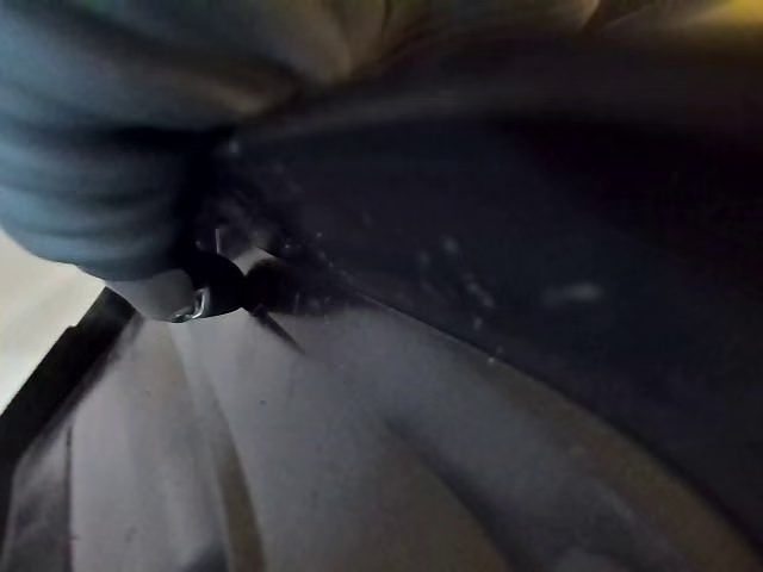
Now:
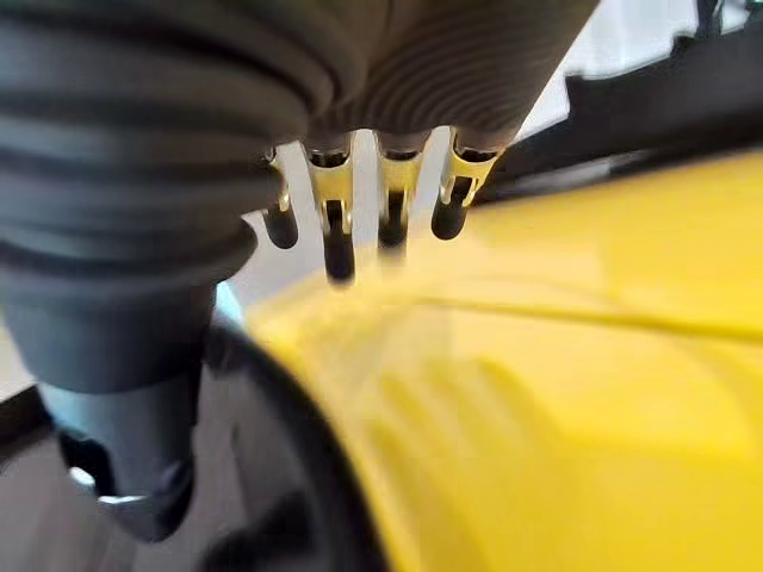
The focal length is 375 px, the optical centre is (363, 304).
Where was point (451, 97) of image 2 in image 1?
moved
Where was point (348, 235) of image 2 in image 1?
moved
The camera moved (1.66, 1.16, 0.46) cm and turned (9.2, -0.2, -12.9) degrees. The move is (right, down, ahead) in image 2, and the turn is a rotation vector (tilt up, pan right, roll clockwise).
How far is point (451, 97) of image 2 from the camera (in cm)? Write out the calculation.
Same point in image 1: it moved, so can't triangulate
Estimated depth ≈ 7.1 cm
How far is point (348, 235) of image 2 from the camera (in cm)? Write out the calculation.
Same point in image 1: it moved, so can't triangulate
Estimated depth ≈ 13.6 cm
